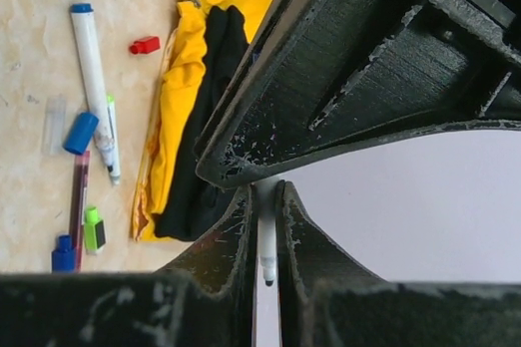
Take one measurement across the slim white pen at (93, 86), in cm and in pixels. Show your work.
Actual size ≈ 13.9 cm
Opposite edges: (80, 3), (108, 172)
Size in pixels = √((108 − 80)² + (172 − 3)²) = 171 px
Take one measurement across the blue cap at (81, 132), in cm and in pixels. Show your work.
Actual size ≈ 3.3 cm
Opposite edges: (71, 153), (91, 114)
Size in pixels = √((91 − 71)² + (153 − 114)²) = 44 px
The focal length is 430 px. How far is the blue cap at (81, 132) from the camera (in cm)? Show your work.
Depth = focal length × actual size / size in pixels = 430 × 3.3 / 44 = 32.2 cm
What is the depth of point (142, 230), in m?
0.41
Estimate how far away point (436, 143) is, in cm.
62.8
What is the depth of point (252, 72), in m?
0.12
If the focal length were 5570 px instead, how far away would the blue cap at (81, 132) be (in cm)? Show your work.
Depth = focal length × actual size / size in pixels = 5570 × 3.3 / 44 = 417.8 cm
